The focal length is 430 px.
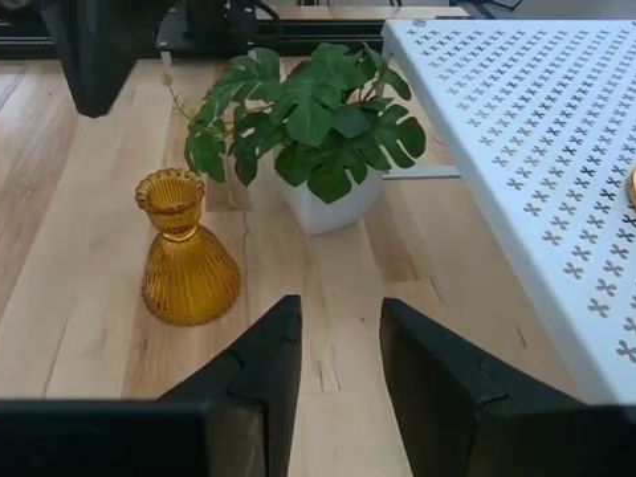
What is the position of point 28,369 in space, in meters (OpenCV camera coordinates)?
(-0.177, 0.080, 0.255)

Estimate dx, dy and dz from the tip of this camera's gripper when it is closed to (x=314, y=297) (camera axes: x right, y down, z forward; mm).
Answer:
(-9, 23, 199)

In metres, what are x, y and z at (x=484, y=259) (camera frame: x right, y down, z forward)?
(0.130, 0.016, 0.345)

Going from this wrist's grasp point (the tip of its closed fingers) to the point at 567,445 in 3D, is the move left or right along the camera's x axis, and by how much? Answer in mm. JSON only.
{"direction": "right", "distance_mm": 18}

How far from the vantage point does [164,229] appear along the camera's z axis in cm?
25.2

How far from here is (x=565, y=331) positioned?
0.475ft

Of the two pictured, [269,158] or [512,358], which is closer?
[512,358]

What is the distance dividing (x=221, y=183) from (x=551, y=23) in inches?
11.29

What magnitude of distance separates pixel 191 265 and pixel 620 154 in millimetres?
242

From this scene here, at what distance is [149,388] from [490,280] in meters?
0.251

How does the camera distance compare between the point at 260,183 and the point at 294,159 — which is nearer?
the point at 294,159

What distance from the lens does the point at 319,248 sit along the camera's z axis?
0.340 meters

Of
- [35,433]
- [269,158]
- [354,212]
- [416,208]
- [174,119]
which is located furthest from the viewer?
[174,119]

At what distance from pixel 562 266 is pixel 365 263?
183 millimetres

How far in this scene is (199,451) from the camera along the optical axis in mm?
35

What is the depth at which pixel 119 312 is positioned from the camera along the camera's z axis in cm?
28.8

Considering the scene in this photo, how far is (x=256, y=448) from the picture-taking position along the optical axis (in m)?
0.053

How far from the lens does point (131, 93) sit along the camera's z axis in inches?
18.83

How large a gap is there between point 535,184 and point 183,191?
0.601 ft

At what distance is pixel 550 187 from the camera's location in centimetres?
19.1

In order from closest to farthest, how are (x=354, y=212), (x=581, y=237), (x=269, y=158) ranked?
(x=581, y=237)
(x=354, y=212)
(x=269, y=158)

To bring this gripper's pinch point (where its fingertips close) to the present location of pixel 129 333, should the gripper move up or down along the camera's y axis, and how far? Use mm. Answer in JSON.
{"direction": "down", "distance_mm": 43}

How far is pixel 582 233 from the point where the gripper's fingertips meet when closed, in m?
0.117

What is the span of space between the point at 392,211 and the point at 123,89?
13.29 inches

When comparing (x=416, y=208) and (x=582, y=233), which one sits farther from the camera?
(x=416, y=208)

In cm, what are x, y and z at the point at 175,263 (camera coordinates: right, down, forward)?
(-9.1, 1.6, 27.2)

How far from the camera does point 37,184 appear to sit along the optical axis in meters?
0.368
